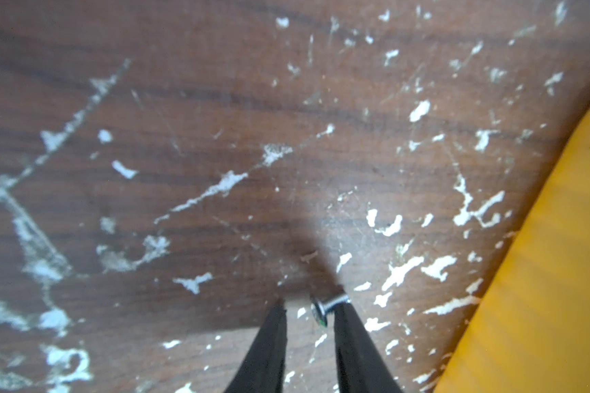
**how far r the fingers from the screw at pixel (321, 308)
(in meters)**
0.007 m

